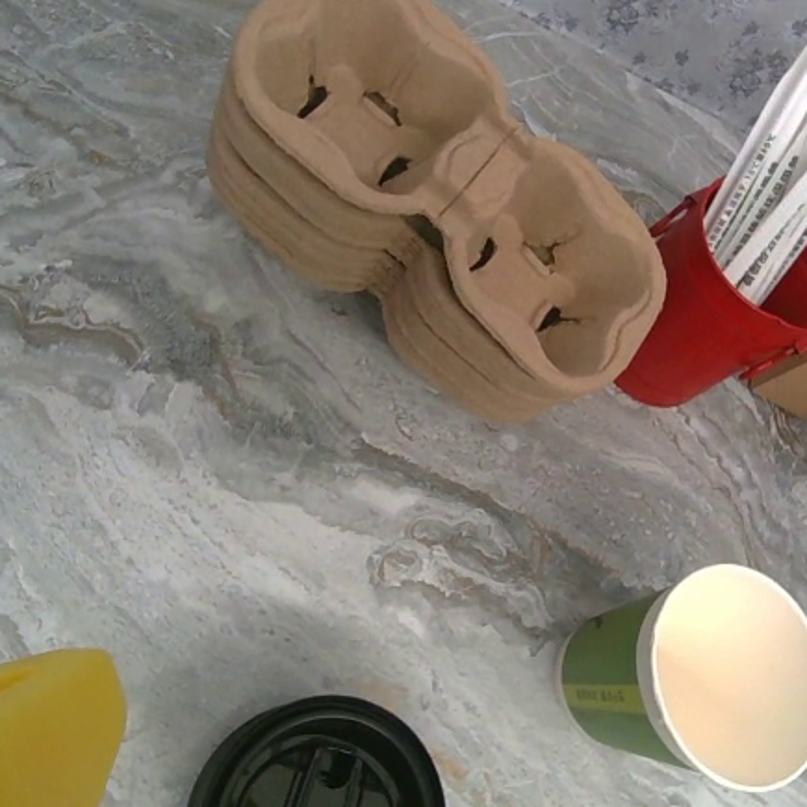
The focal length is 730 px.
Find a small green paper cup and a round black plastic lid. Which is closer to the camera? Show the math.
Small green paper cup: pixel (694, 685), depth ≈ 33.2 cm
Round black plastic lid: pixel (312, 806), depth ≈ 27.9 cm
Depths: 27.9 < 33.2
Closer: round black plastic lid
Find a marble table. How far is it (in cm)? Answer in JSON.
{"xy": [112, 399], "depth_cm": 34.6}
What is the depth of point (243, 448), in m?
0.36
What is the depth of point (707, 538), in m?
0.45
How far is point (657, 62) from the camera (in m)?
0.58
